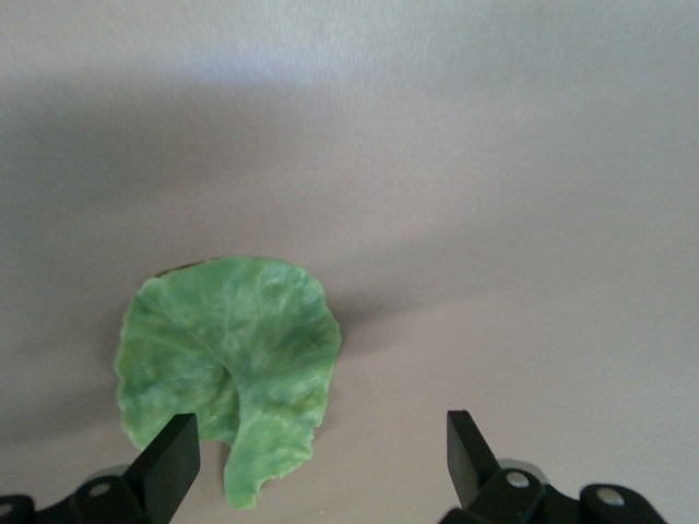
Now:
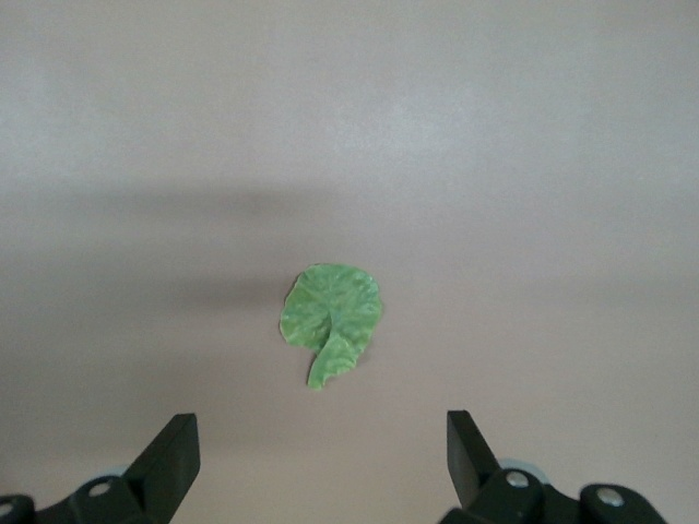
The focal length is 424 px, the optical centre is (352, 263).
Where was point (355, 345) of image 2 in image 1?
[301, 416]
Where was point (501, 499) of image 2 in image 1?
on the gripper
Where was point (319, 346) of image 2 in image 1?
[228, 431]
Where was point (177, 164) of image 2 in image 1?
out of view
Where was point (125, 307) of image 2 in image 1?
out of view
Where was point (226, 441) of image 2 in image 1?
out of view
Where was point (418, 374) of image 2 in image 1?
[435, 421]
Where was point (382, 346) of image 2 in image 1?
[357, 395]
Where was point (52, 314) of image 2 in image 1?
out of view
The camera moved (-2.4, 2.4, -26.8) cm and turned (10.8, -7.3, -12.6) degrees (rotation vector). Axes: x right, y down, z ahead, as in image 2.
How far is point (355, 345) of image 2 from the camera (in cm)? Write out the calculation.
Match in image 1: (301, 416)
Lens distortion: small
Without the rotation = (301, 416) rotated by (-10.8, 7.3, 12.6) degrees = (309, 500)
Disparity in y = 500 - 345 = 155 px
Pixels from centre = 500 - 263 = 237 px
Depth = (focal length × move down - pixels from centre × move ahead) / disparity = (424 × 2.4 - 237 × (-26.8)) / 155 = (1017.6 - (-6351.6)) / 155 = 7369.2 / 155 = 47.5 cm
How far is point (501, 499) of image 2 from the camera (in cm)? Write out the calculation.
Match in image 1: it moves with the camera, so can't triangulate
Estimated depth ≈ 9.7 cm
